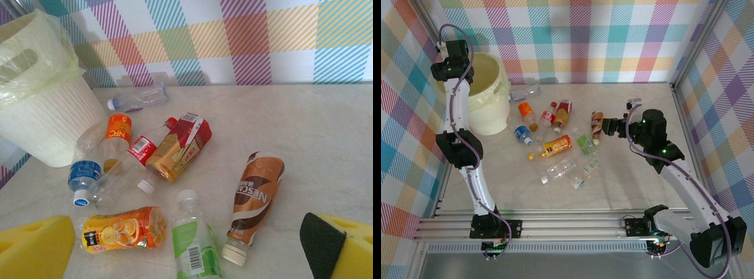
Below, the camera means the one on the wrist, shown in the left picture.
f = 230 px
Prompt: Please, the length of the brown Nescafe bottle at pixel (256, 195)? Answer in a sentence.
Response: Physically, the brown Nescafe bottle at pixel (256, 195) is about 16.0 centimeters in length.

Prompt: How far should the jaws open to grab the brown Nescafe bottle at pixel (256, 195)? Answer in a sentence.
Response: The real-world width of the brown Nescafe bottle at pixel (256, 195) is close to 4.7 centimeters.

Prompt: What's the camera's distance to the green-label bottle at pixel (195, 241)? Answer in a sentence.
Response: The depth of the green-label bottle at pixel (195, 241) is 30.6 centimeters.

